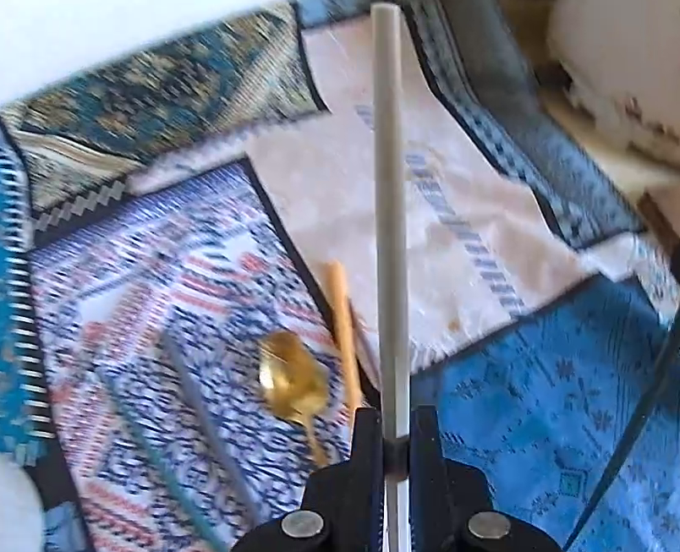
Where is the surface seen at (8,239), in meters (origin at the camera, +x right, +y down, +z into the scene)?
(-0.245, -0.028, 0.325)

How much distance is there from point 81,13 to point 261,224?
0.674 ft

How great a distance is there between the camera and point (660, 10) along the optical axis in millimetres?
276

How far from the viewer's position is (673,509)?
0.747 feet

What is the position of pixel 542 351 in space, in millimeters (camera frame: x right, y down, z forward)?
(117, 44, 284)

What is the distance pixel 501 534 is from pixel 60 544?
250 millimetres

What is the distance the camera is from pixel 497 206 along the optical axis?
1.089 ft

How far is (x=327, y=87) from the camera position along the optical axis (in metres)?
0.41

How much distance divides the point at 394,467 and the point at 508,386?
7.33 inches

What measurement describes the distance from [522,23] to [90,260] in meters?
0.40

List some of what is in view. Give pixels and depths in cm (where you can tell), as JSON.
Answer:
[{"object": "white chopstick", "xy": [390, 222]}, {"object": "orange chopstick", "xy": [343, 324], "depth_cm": 28.3}, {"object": "gold spoon", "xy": [294, 383], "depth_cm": 25.9}, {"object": "teal chopstick", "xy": [195, 510], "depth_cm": 23.5}]

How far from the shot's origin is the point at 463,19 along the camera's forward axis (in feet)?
1.29

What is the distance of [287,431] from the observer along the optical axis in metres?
0.26

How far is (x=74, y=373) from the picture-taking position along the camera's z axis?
0.897 feet

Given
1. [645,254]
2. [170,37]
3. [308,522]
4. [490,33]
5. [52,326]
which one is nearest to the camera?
[308,522]

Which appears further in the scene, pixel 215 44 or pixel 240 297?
pixel 215 44

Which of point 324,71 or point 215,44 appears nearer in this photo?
point 215,44

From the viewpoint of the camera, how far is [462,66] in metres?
0.40
